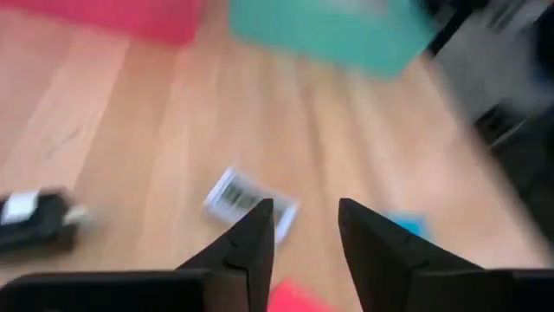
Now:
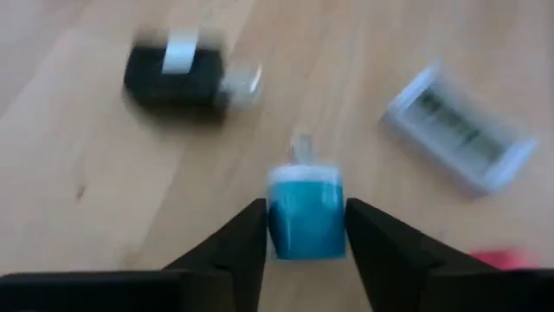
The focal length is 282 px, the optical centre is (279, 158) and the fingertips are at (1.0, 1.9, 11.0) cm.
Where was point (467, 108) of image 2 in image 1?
[258, 193]
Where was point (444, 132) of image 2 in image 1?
[244, 212]
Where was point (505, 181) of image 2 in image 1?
[281, 237]
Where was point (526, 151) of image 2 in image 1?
[292, 214]
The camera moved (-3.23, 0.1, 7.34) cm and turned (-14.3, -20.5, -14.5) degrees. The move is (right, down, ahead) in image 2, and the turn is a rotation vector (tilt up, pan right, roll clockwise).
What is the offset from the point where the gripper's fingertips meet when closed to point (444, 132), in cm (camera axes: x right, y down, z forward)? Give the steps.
Match in image 1: (244, 212)
Lens distortion: small
With the camera's turn undone = (244, 212) rotated by (14.3, 20.5, 14.5) degrees = (342, 144)
Shift in x = 342 - 444 = -102 px
Pixels from centre = 342 - 279 = 63 px
Depth = (focal length · move right - pixels from centre · move ahead) / shift = (282 · (-3.23) - 63 · 7.34) / (-102) = (-910.86 - 462.42) / (-102) = -1373.28 / (-102) = 13.5 cm
Right of the camera = (x - centre x) · depth / focal length = (444 - 279) · 13.5 / 282 = 7.9 cm
Down from the camera = (y - centre y) · depth / focal length = (132 - 158) · 13.5 / 282 = -1.2 cm
From the fingertips = (right, down, depth) - fingertips = (7.9, -1.2, 13.5) - (1.0, 1.9, 11.0) = (6.9, -3.1, 2.5) cm
Between the fingers? no
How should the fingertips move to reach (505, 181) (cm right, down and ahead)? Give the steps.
Match in image 1: (281, 237)
Lens distortion: small
With the camera's turn undone = (281, 237) rotated by (14.3, 20.5, 14.5) degrees = (372, 178)
Shift in x = 372 - 505 = -133 px
Pixels from centre = 372 - 279 = 93 px
Depth = (focal length · move right - pixels from centre · move ahead) / shift = (282 · (-3.23) - 93 · 7.34) / (-133) = (-910.86 - 682.62) / (-133) = -1593.48 / (-133) = 12.0 cm
Right of the camera ≈ 9.8 cm
Down from the camera ≈ 1.0 cm
From the fingertips = (right, down, depth) - fingertips = (9.8, 1.0, 12.0) - (1.0, 1.9, 11.0) = (8.8, -0.9, 1.0) cm
Between the fingers? no
